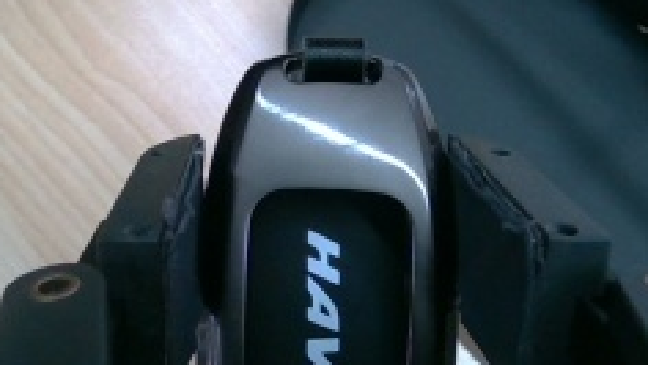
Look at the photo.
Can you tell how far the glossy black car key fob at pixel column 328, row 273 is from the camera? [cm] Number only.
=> 8.7
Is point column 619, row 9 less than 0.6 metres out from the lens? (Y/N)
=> Y
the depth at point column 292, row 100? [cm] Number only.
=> 9.5
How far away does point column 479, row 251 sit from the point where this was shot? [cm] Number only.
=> 8.6
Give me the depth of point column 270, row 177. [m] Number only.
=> 0.088
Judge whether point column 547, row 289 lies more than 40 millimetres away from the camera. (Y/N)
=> Y
